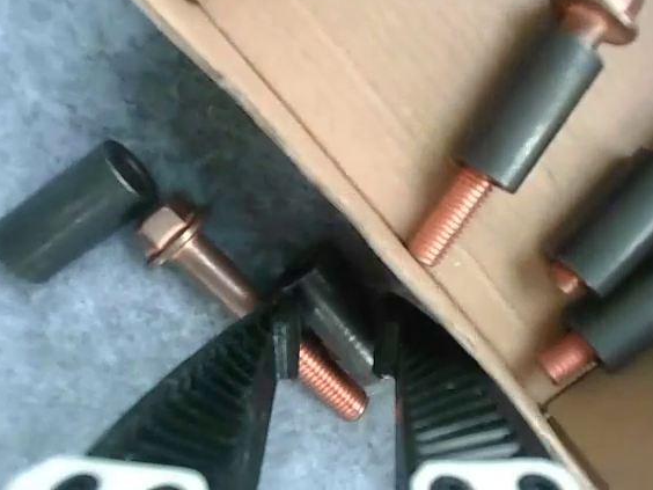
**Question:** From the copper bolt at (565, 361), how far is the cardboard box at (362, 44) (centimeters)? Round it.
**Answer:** Approximately 9 centimeters.

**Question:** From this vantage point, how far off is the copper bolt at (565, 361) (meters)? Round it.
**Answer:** Approximately 0.13 meters.

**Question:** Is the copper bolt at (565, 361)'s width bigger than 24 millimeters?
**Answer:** No.

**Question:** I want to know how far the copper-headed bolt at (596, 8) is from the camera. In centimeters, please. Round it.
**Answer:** Approximately 11 centimeters.

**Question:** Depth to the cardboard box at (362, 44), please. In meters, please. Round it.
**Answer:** Approximately 0.12 meters.

